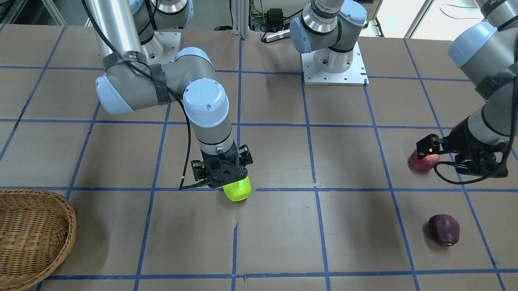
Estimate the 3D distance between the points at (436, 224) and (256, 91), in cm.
70.6
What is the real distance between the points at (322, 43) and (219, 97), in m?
0.583
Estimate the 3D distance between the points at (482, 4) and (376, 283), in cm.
67.8
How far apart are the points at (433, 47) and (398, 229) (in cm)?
85.5
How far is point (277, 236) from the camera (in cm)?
79.1
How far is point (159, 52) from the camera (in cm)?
106.9
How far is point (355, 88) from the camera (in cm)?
108.4
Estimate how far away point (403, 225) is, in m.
0.821
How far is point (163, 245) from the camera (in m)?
0.765
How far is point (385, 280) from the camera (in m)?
0.746
